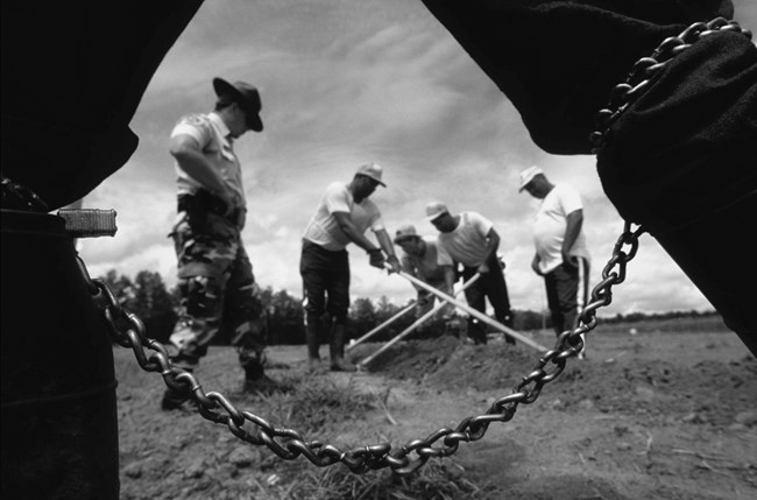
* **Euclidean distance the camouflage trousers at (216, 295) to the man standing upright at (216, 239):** 0.29 metres.
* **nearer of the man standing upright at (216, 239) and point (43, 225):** Point (43, 225).
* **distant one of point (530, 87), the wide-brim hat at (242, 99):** The wide-brim hat at (242, 99).
